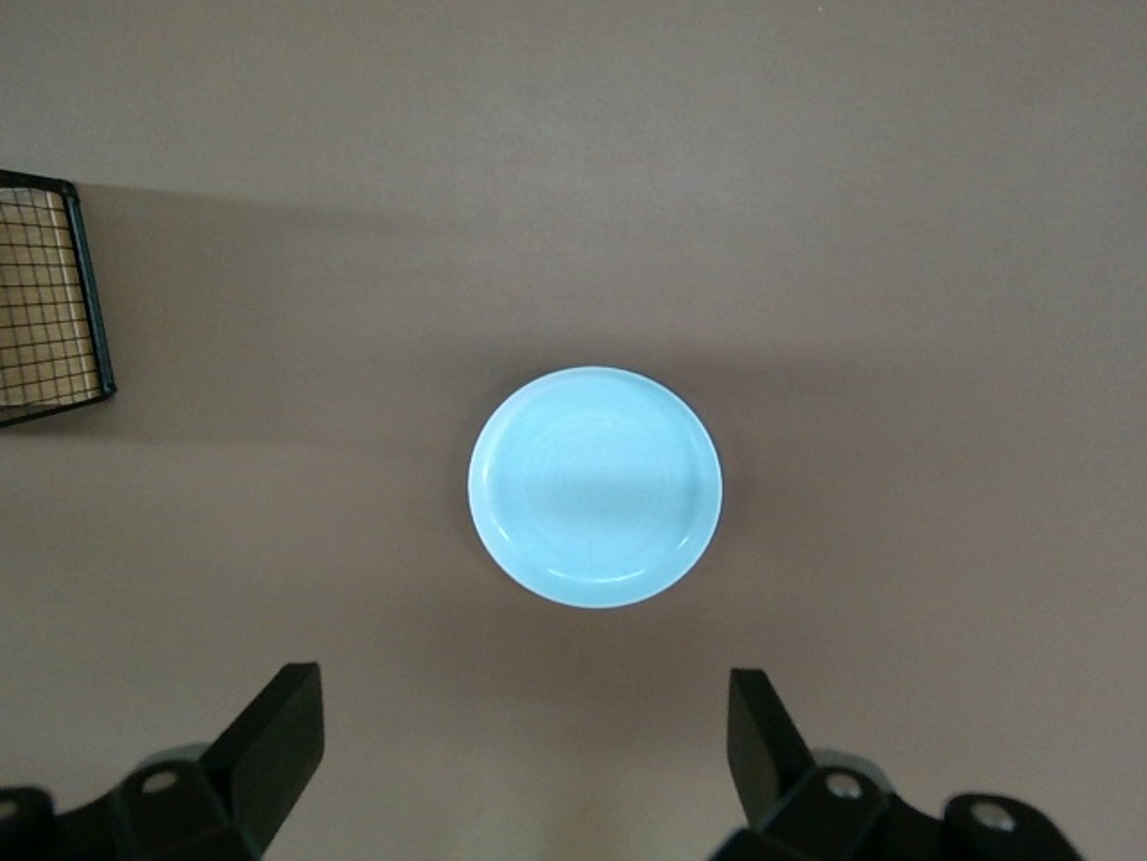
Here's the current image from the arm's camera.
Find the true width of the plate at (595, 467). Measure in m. 0.186 m.
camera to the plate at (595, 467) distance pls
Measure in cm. 51.5 cm.
